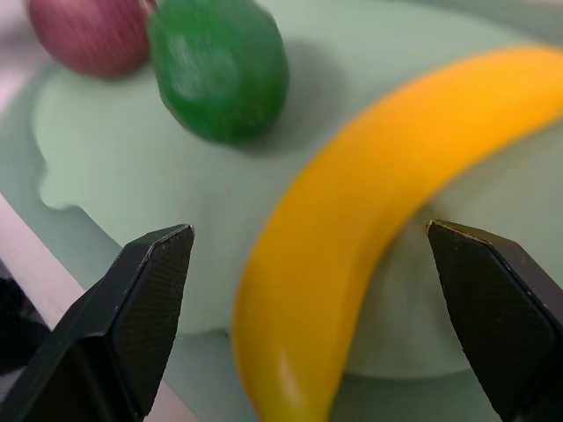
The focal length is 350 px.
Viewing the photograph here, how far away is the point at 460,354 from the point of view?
3.46 inches

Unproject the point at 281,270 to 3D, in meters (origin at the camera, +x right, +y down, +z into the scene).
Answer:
(0.001, 0.015, 0.090)

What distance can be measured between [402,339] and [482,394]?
0.021m

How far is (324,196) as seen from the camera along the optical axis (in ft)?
0.323

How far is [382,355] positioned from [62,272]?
0.130 metres

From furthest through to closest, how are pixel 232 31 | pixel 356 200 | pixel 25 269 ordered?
1. pixel 25 269
2. pixel 232 31
3. pixel 356 200

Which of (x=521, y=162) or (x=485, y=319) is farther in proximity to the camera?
(x=521, y=162)

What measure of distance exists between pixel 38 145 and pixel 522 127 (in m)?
0.228

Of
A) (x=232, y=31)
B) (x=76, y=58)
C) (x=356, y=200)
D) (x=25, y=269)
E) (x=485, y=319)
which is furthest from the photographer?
(x=76, y=58)

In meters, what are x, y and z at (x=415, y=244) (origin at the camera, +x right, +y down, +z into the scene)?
(0.041, 0.010, 0.102)

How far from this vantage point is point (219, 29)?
0.401ft

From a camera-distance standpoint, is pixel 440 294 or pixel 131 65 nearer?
pixel 440 294

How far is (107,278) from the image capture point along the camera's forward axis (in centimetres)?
6.5

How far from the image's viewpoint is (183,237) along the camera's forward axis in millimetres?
94

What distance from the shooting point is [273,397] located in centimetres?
8.1

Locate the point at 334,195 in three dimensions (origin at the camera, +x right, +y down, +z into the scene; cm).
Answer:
(1.6, -0.4, 9.8)

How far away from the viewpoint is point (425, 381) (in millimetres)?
85

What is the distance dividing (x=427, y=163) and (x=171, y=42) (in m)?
0.097

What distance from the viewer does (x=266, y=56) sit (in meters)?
0.129

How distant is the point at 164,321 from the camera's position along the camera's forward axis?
7.7 centimetres

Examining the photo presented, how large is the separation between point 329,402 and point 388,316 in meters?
0.031

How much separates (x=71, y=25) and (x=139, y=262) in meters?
0.167
